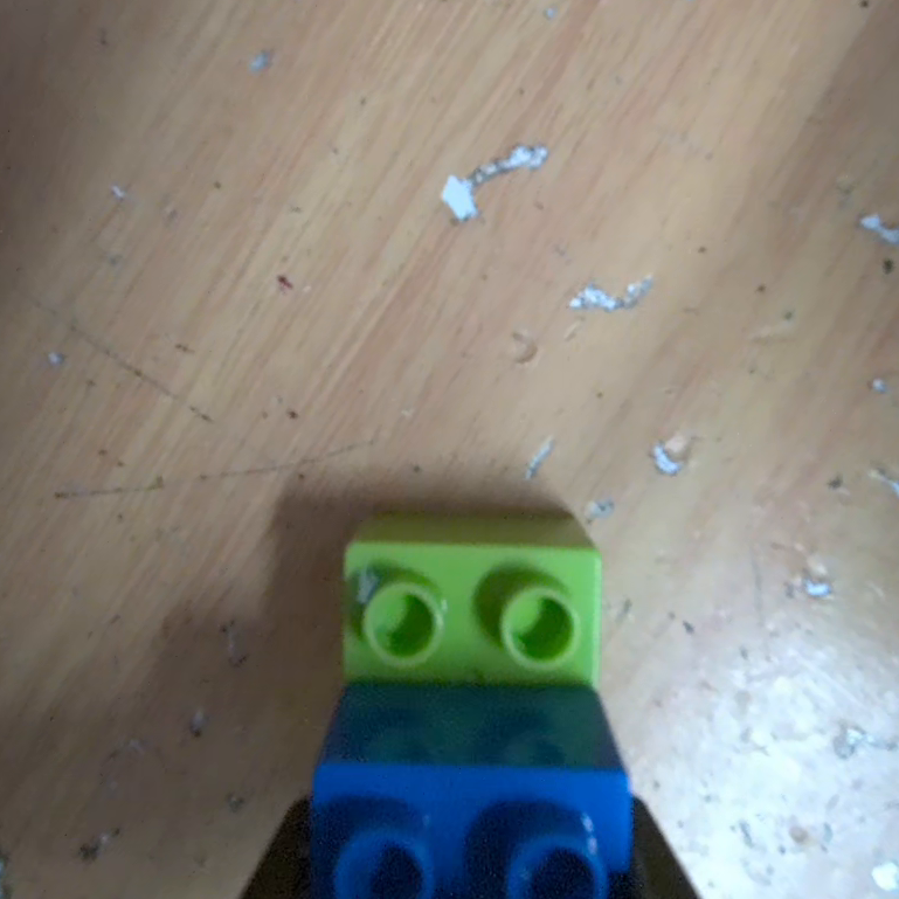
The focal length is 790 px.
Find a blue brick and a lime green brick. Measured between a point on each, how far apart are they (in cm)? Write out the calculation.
Blue brick: pixel (475, 810), depth ≈ 7.4 cm
Lime green brick: pixel (475, 596), depth ≈ 9.1 cm
Offset in the image plane ≈ 1.4 cm
Depth offset = 9.1 − 7.4 = 1.7 cm
Straight-line distance = √(offset in the image plane² + depth offset²) = √(1.4² + 1.7²) = 2.2 cm
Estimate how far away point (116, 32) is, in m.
0.11
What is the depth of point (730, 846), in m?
0.11
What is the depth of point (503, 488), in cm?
11.0
